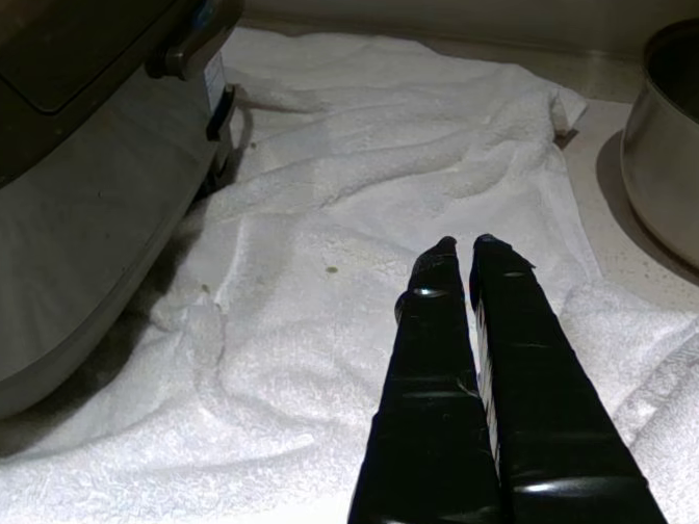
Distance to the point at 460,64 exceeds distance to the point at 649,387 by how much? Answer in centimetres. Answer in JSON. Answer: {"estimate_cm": 32.5}
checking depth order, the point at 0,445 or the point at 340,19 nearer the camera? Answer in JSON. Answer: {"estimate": "point at 0,445"}
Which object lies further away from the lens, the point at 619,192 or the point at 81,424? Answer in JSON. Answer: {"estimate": "point at 619,192"}
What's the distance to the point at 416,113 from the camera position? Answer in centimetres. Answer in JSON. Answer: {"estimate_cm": 59.3}
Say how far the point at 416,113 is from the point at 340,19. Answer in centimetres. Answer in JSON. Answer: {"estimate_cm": 19.4}
